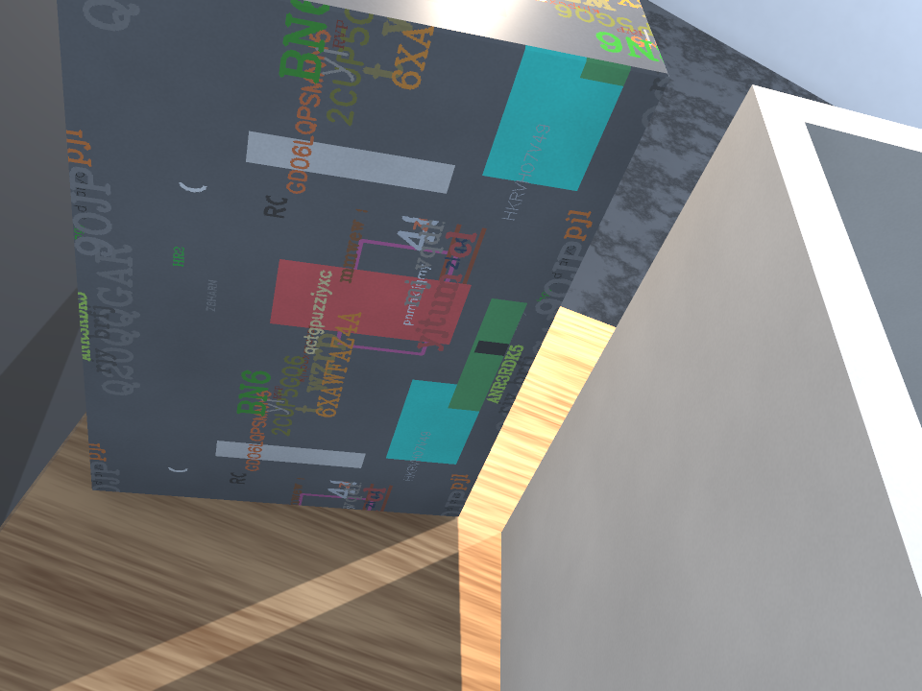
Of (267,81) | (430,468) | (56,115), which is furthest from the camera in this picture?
(56,115)

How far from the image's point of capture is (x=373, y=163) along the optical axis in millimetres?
243

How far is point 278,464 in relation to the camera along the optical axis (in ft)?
1.131

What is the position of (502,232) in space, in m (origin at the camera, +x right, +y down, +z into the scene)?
(0.012, -0.033, 0.265)

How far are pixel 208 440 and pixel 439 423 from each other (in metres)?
0.083

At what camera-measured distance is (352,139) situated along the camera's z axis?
23.7 centimetres

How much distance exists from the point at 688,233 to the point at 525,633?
15.6cm

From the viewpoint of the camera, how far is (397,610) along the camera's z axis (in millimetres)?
349

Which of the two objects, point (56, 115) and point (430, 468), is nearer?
point (430, 468)

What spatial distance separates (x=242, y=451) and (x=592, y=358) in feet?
0.653

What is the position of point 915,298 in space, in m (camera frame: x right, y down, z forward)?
(0.130, -0.013, 0.262)

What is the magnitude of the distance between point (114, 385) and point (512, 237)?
0.142 metres

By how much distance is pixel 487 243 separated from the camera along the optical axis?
10.53 inches

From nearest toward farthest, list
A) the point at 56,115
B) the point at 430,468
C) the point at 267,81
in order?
the point at 267,81
the point at 430,468
the point at 56,115

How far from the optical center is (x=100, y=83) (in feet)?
0.721

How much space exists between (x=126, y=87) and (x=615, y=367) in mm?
159

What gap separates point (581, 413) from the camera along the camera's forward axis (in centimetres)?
30.9

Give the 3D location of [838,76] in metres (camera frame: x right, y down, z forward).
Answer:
(1.078, -0.768, 2.610)

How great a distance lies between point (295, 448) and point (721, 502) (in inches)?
7.18

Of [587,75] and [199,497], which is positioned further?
[199,497]

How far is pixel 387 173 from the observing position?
0.807 ft

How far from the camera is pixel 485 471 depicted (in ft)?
1.322
